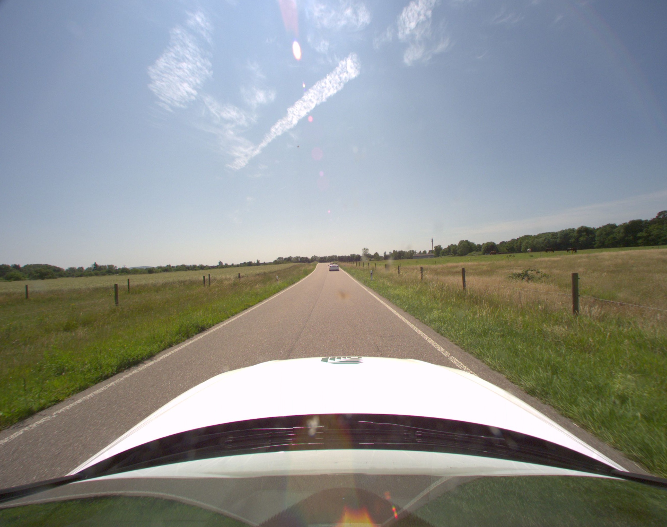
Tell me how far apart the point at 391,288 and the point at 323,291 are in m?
3.82

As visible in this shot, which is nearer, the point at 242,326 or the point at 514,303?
the point at 242,326

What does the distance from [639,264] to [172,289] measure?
42393 millimetres

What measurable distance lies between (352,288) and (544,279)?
11113 millimetres

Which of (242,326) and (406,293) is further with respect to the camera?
(406,293)

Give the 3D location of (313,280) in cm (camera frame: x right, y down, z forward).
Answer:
(-252, 183, 2497)

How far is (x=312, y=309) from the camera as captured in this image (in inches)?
337

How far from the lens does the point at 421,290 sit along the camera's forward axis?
10.6 m

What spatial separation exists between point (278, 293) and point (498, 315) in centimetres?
1166

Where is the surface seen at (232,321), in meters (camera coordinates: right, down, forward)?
(-3.25, 1.82, 7.69)

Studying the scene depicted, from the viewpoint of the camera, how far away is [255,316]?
8437 millimetres

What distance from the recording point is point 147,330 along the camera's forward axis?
242 inches

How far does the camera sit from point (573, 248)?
6746cm

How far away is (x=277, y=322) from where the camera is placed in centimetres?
698

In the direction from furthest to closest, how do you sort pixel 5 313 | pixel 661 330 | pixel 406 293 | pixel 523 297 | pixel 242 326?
1. pixel 5 313
2. pixel 406 293
3. pixel 523 297
4. pixel 242 326
5. pixel 661 330

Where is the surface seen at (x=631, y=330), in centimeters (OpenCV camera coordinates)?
(532, 123, 453)

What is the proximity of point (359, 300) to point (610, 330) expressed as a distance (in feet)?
22.9

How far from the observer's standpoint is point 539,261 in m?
30.7

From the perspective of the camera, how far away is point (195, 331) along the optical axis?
21.6 ft

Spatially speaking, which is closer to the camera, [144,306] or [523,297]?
[523,297]

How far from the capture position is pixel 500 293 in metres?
9.36

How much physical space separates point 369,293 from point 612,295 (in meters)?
9.37

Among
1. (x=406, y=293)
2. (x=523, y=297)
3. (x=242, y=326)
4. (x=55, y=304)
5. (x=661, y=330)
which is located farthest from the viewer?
(x=55, y=304)
